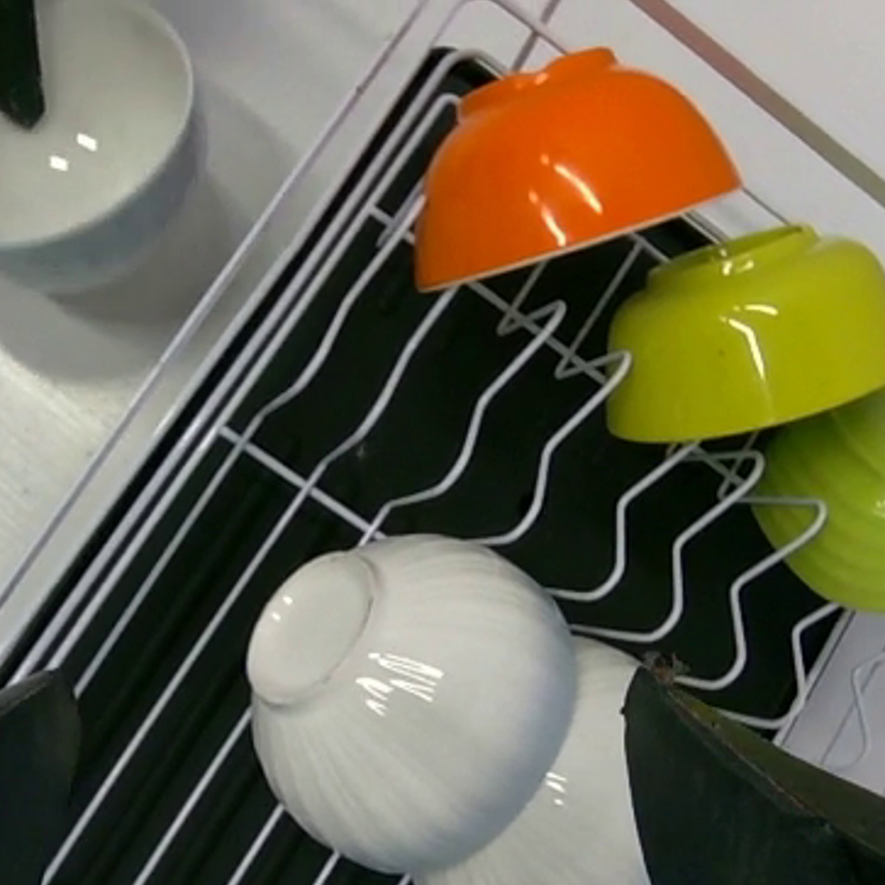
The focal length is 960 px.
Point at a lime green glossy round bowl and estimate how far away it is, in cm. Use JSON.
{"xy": [769, 327], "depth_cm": 31.4}
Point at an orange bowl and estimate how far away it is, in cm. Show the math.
Position in the image: (574, 154)
Edge pixels: (424, 202), (697, 111)
Span in pixels = √((697 − 424)² + (202 − 111)²) = 288 px
Real span ≈ 9.3 cm
Depth = focal length × real span / span in pixels = 960 × 9.3 / 288 = 31.0 cm
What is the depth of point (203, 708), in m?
0.368
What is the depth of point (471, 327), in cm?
39.5
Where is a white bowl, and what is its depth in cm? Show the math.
Position in the image: (413, 669)
Edge pixels: (311, 833), (494, 557)
Span in pixels = √((494 − 311)² + (833 − 557)²) = 331 px
Real span ≈ 10.5 cm
Depth = focal length × real span / span in pixels = 960 × 10.5 / 331 = 30.5 cm
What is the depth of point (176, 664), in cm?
36.8
